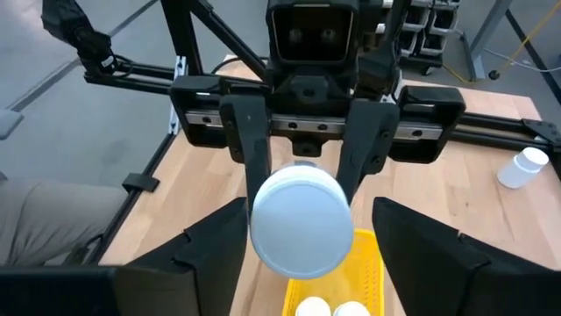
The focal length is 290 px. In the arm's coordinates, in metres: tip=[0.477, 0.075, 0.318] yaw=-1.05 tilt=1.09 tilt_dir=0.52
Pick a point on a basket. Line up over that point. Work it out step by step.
Basket: pixel (368, 262)
Going straight down, the gripper lands at: (308, 207)
Error right in the picture ≈ 0.113 m
Error up in the picture ≈ 0.101 m (as if seen from straight overhead; perspective puts the point's pixel below the landing spot)
Picture right, in the arm's axes = (cos(yaw), sin(yaw)) = (cos(-1.05), sin(-1.05)) = (0.498, -0.867)
Picture up, in the arm's axes = (-sin(yaw), cos(yaw)) = (0.867, 0.498)
Move = error right × picture right + error up × picture up = 0.113 × (0.498, -0.867) + 0.101 × (0.867, 0.498) = (0.144, -0.048) m
New position = tip + move = (0.477, 0.075) + (0.144, -0.048) = (0.621, 0.027) m
Distance to move = √(0.144² + (-0.048)²) = 0.152 m
Lined up before moving (within 0.02 m)? 0.152 ≥ 0.02, so no
